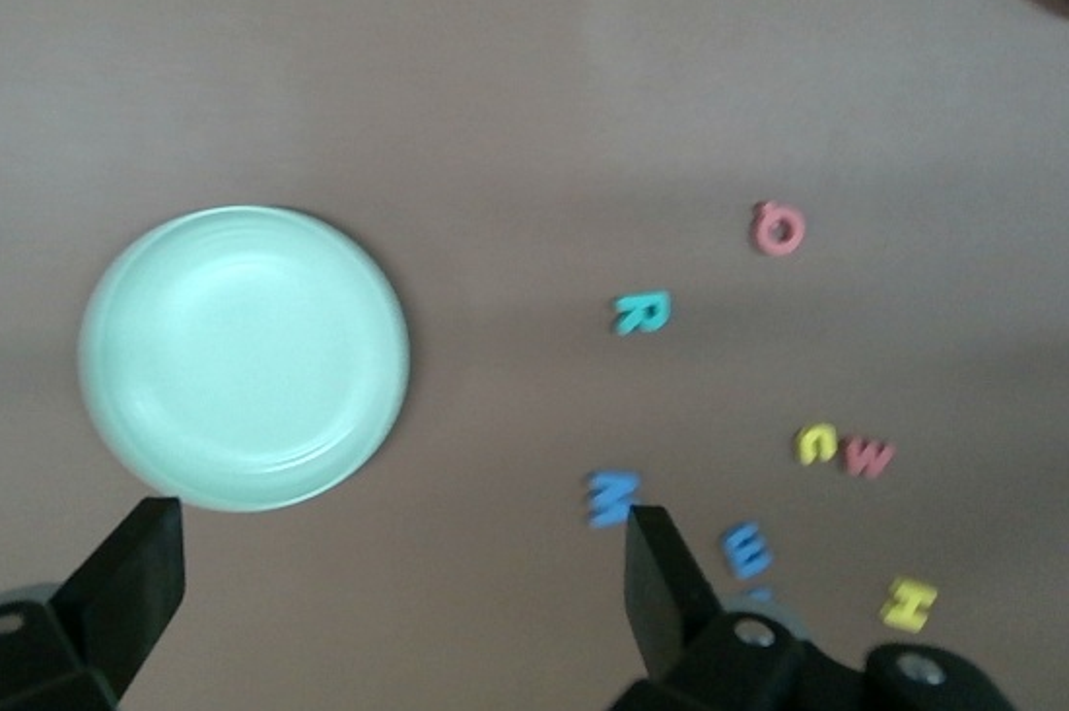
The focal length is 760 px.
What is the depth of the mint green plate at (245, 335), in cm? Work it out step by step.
Physical size ≈ 20.6 cm
Edges: (80, 358), (407, 358)
Size in the image = 407 - 80 = 327 px
Depth = focal length × physical size / size in the image = 760 × 20.6 / 327 = 47.9 cm
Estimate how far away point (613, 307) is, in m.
0.52
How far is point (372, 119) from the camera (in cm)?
49.4
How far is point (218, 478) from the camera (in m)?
0.50
